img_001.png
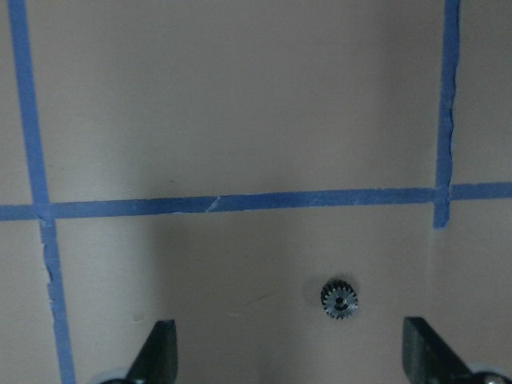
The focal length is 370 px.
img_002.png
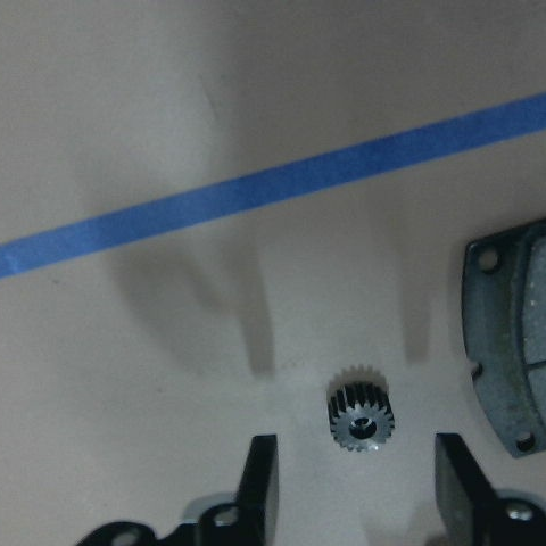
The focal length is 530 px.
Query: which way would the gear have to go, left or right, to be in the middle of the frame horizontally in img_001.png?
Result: left
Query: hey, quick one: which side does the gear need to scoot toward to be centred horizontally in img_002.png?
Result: left
